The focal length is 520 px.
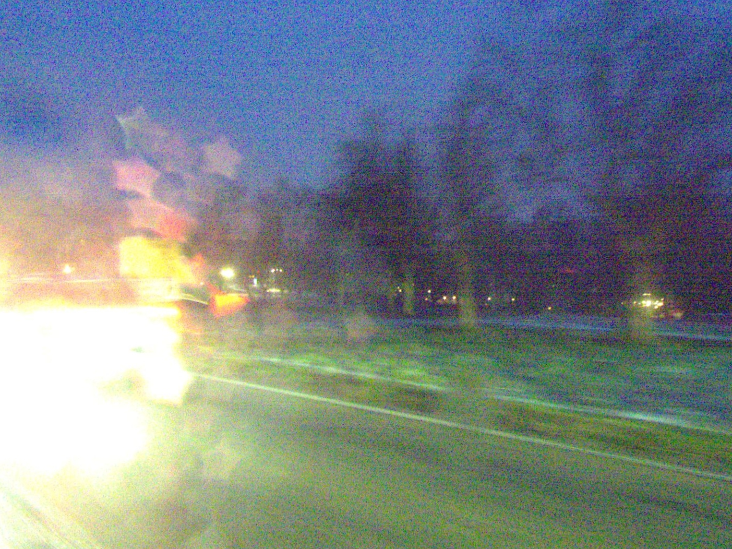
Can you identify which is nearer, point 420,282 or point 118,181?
point 118,181

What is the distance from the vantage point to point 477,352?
11.2 meters

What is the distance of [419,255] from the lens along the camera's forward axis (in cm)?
2477

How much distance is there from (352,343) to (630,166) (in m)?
7.96

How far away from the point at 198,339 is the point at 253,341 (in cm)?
748

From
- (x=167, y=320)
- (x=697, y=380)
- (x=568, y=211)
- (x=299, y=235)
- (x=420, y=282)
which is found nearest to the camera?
(x=167, y=320)

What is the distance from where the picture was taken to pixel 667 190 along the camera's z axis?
510 inches

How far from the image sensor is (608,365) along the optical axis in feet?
30.4

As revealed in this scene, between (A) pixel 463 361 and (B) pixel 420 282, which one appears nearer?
(A) pixel 463 361

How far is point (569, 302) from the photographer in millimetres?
76025

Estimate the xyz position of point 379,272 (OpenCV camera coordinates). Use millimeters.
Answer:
(791, -116, 31364)

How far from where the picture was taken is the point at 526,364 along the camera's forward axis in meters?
9.54

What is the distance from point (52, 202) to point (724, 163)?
15901 millimetres

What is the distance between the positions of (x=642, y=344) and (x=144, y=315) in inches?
416

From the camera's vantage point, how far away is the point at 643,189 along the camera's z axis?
1262 cm

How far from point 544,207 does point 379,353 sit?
19.3ft

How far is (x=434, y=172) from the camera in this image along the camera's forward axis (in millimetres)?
15099

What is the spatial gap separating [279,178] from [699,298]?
94.5 ft

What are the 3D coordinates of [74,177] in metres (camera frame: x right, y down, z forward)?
(-7.44, -2.41, 13.48)

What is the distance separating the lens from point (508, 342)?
42.8 ft

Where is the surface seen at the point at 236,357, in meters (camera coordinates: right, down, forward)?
(-2.54, 1.59, 10.31)

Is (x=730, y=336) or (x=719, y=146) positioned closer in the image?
(x=719, y=146)

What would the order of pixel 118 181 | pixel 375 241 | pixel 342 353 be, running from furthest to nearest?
pixel 375 241 → pixel 118 181 → pixel 342 353
